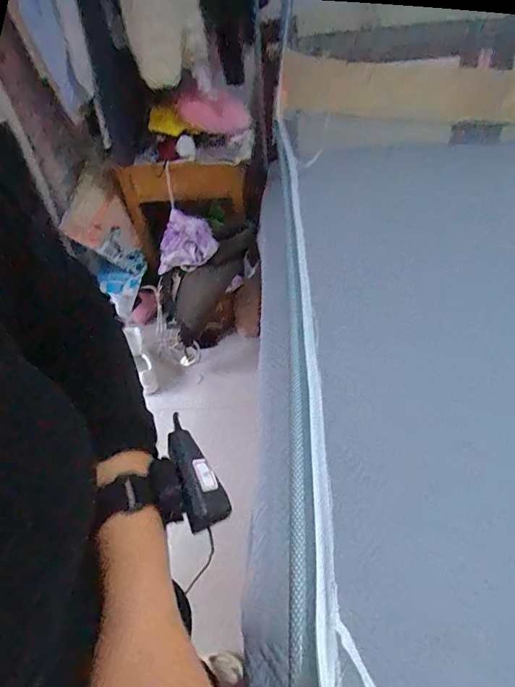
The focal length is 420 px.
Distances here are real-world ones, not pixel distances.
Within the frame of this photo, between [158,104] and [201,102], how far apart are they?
0.165m

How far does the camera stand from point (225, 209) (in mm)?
1757

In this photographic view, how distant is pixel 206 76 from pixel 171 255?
668 mm

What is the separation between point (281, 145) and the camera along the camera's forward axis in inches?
56.37

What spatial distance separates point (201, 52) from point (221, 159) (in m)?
0.345

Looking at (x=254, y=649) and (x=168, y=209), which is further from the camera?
(x=168, y=209)

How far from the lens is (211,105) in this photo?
161.1 centimetres

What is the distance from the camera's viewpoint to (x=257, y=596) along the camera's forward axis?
29.20 inches

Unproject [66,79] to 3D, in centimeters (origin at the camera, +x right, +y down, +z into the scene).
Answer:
(-63.3, -87.8, 139.9)

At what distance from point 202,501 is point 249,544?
61.6 centimetres

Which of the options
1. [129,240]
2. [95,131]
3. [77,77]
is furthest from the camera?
[129,240]

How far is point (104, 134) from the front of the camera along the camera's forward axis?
1.584 meters

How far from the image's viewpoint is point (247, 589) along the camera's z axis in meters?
0.766

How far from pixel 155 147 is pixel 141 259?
45.8 cm

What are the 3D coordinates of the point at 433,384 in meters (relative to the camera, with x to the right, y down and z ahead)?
(0.372, 0.086, 0.890)

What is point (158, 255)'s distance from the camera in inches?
71.23

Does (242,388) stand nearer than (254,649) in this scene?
No

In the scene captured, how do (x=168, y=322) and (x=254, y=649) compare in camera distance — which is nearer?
(x=254, y=649)

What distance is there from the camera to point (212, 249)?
1710mm

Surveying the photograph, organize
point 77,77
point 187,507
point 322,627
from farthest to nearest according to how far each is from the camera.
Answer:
point 77,77 > point 322,627 > point 187,507

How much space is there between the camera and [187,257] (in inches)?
68.06

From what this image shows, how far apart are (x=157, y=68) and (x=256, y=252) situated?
2.351 feet

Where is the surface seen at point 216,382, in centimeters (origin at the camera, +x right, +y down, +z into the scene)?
(-17.6, 16.9, 181.0)
